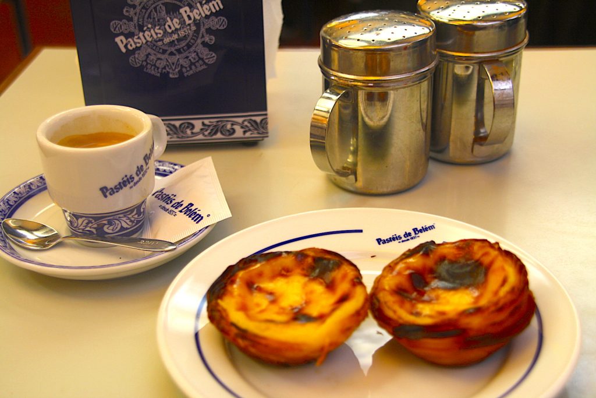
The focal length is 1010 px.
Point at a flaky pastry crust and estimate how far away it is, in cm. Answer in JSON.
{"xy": [453, 300], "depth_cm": 45.1}
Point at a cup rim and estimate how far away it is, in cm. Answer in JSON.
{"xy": [85, 111], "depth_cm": 56.5}
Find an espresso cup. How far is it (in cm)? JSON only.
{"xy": [101, 166], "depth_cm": 52.7}
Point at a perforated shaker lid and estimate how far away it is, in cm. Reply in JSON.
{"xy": [377, 45], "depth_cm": 56.0}
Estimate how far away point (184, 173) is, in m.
0.608
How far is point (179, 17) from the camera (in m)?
0.619
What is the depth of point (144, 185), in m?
0.553
